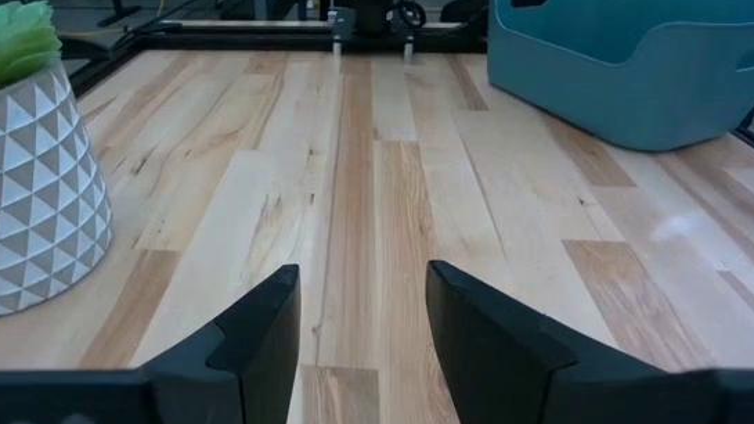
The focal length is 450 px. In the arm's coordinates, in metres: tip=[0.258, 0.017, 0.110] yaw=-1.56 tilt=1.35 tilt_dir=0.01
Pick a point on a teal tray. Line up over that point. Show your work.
Teal tray: pixel (664, 65)
Spot straight below the gripper: below the picture
Gap right in the picture ≈ 0.275 m
Gap up in the picture ≈ 0.290 m
Picture right, in the arm's axes = (cos(yaw), sin(yaw)) = (cos(-1.56), sin(-1.56)) = (0.011, -1.000)
Picture up, in the arm's axes = (-sin(yaw), cos(yaw)) = (1.000, 0.011)
Move = gap right · picture right + gap up · picture up = 0.275 · (0.011, -1.000) + 0.290 · (1.000, 0.011) = (0.293, -0.272) m
Target = tip + move = (0.258, 0.017) + (0.293, -0.272) = (0.551, -0.255) m
Distance to move = √(0.293² + (-0.272)²) = 0.400 m
Lined up before moving (within 0.02 m)? 0.400 ≥ 0.02, so no
